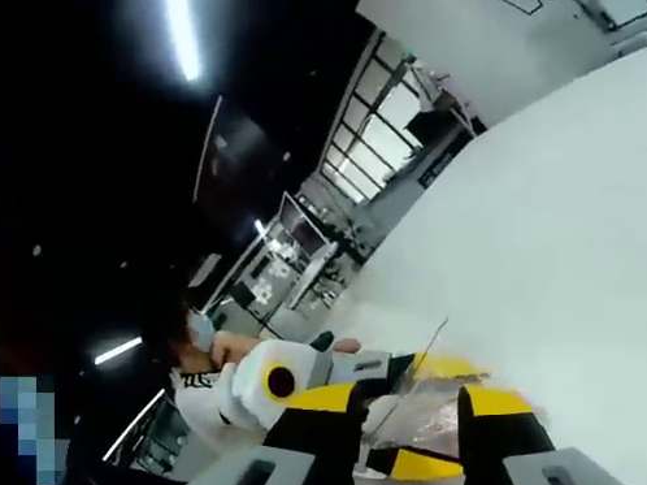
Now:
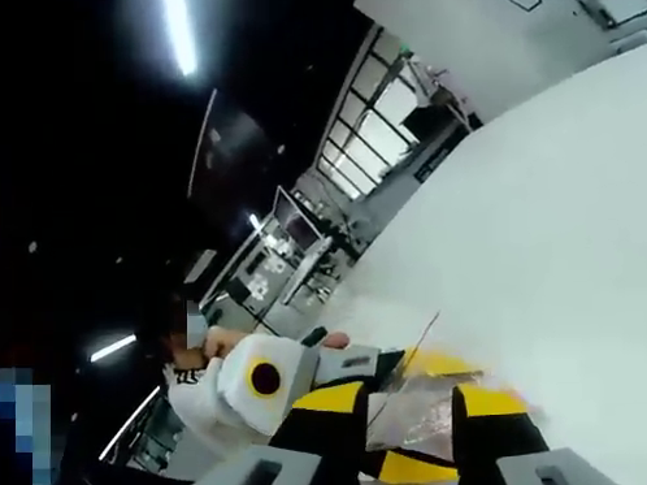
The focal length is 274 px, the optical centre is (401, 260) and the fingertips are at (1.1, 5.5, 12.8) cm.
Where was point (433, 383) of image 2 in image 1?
[442, 385]
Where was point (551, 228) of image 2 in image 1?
[553, 233]
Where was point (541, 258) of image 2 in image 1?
[543, 263]
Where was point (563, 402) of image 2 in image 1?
[565, 405]
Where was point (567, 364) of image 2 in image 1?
[568, 368]
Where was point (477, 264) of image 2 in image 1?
[481, 270]
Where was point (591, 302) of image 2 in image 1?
[592, 307]
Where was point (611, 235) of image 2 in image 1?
[611, 241]
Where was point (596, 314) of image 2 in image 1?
[597, 318]
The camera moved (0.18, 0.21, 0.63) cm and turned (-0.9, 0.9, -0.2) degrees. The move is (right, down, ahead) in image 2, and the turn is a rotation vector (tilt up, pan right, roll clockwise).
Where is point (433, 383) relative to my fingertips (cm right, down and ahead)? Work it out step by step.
Match in image 1: (442, 385)
Lens distortion: small
Corrected for the turn = (442, 385) rotated by (0.9, -0.9, 0.2) degrees = (437, 380)
Shift in x = 437 − 433 = 4 px, too small to triangulate
Estimated depth ≈ 13.4 cm
Right of the camera ≈ 1.7 cm
Down from the camera ≈ 6.5 cm
Offset = (right, down, depth) − fingertips = (1.7, 6.5, 13.4) − (1.1, 5.5, 12.8) = (0.6, 1.0, 0.6) cm
Between the fingers? maybe
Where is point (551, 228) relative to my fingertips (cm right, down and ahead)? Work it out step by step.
Match in image 1: (553, 233)
Lens distortion: too large to triangulate
Estimated depth ≈ 28.2 cm
Right of the camera ≈ 17.3 cm
Down from the camera ≈ -3.7 cm
Offset = (right, down, depth) − fingertips = (17.3, -3.7, 28.2) − (1.1, 5.5, 12.8) = (16.2, -9.2, 15.4) cm
Between the fingers? no
